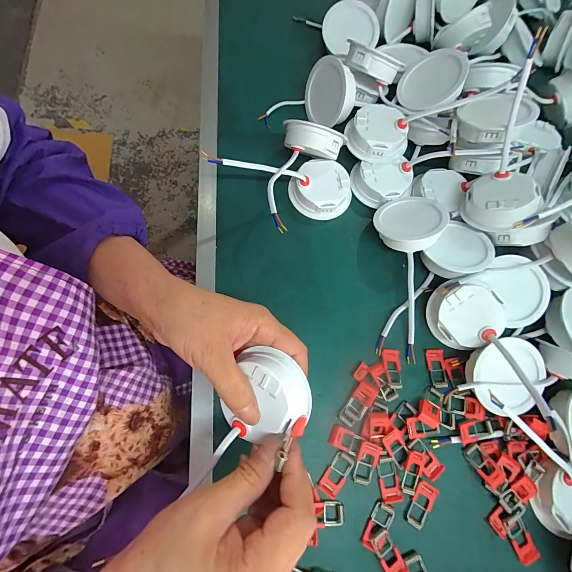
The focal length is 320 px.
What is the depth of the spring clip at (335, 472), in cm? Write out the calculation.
Edge pixels: (348, 454), (324, 493)
True size ≈ 4.1 cm
Apparent size = sqrt((348 - 324)^2 + (493 - 454)^2) = 46 px
Depth = focal length * true size / apparent size = 320 * 4.1 / 46 = 28.5 cm
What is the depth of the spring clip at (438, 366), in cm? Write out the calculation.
Edge pixels: (432, 349), (439, 389)
True size ≈ 4.1 cm
Apparent size = sqrt((439 - 432)^2 + (389 - 349)^2) = 41 px
Depth = focal length * true size / apparent size = 320 * 4.1 / 41 = 32.0 cm
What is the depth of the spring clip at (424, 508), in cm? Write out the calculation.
Edge pixels: (430, 484), (412, 526)
True size ≈ 4.1 cm
Apparent size = sqrt((430 - 412)^2 + (526 - 484)^2) = 46 px
Depth = focal length * true size / apparent size = 320 * 4.1 / 46 = 28.5 cm
